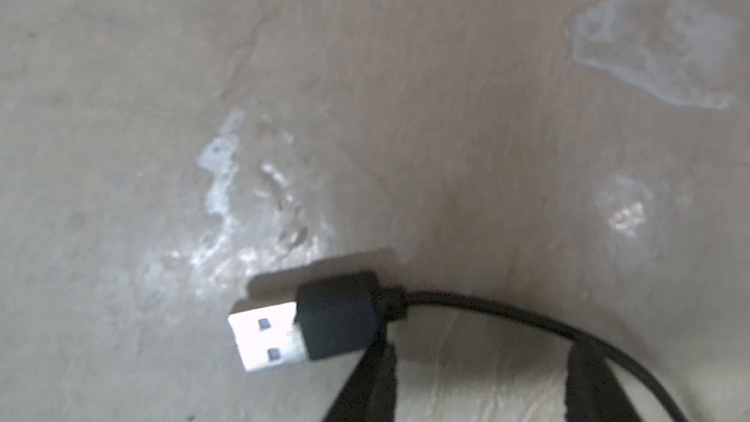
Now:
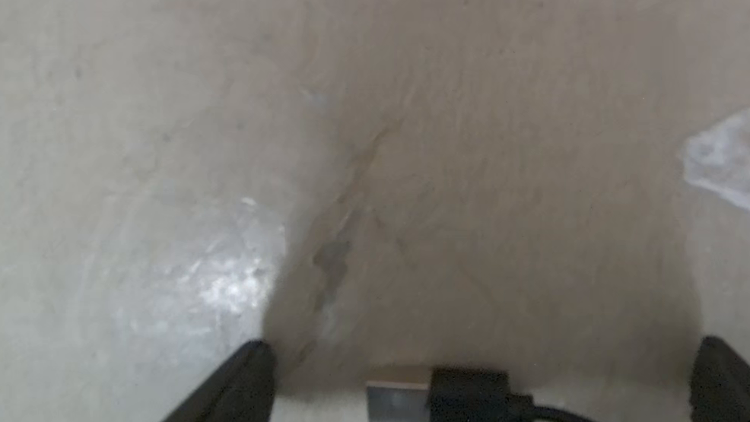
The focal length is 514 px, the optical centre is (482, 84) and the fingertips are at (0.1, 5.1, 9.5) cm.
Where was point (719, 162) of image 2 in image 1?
[607, 39]
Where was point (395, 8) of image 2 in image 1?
out of view
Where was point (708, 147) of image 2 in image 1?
[596, 24]
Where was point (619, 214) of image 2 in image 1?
[511, 97]
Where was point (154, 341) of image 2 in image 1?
[42, 252]
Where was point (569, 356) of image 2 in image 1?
[470, 245]
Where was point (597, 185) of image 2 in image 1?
[487, 69]
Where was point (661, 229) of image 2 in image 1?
[554, 111]
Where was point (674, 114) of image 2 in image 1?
out of view
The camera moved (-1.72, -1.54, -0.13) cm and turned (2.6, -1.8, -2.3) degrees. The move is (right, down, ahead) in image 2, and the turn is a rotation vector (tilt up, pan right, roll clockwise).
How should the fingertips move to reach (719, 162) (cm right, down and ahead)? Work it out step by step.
In image 1: (607, 39)
Lens distortion: small, but non-square pixels can throw off triangulation
Depth by eye ≈ 9.3 cm
Right of the camera = (x − centre x) × depth / focal length = (719 − 482) × 9.3 / 514 = 4.3 cm
Down from the camera = (y − centre y) × depth / focal length = (162 − 84) × 9.3 / 514 = 1.4 cm
From the fingertips = (right, down, depth) − fingertips = (4.3, 1.4, 9.3) − (0.1, 5.1, 9.5) = (4.2, -3.7, -0.2) cm
Would closing now pinch that exact spot? no
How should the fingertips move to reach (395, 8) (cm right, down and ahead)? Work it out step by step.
In image 1: out of view, so can't triangulate
Depth by eye ≈ 8.7 cm
Right of the camera = (x − centre x) × depth / focal length = (395 − 482) × 8.7 / 514 = -1.5 cm
Down from the camera = (y − centre y) × depth / focal length = (8 − 84) × 8.7 / 514 = -1.3 cm
From the fingertips = (right, down, depth) − fingertips = (-1.5, -1.3, 8.7) − (0.1, 5.1, 9.5) = (-1.6, -6.4, -0.8) cm
Would closing now pinch that exact spot? no
